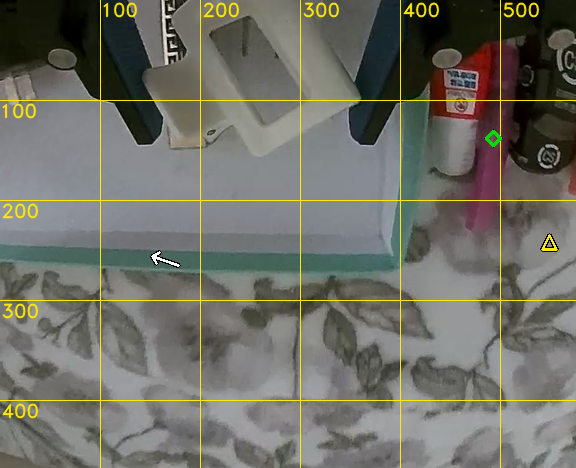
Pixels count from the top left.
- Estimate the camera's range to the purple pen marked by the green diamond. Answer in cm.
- Roughly 14.8 cm.
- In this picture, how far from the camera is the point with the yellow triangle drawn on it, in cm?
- Roughly 17.6 cm.
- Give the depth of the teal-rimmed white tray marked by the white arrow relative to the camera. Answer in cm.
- Roughly 16.6 cm.
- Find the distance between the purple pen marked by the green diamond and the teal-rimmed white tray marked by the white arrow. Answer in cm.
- Roughly 15.2 cm.
